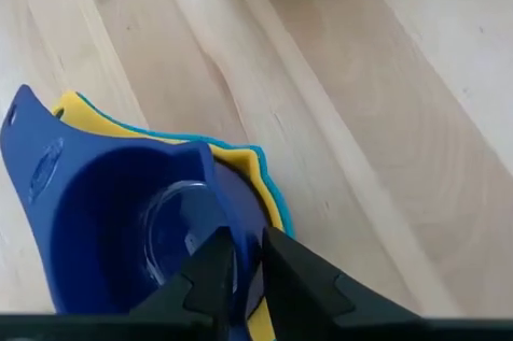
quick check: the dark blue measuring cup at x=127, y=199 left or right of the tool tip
left
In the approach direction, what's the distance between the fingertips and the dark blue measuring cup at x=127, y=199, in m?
approximately 0.025 m
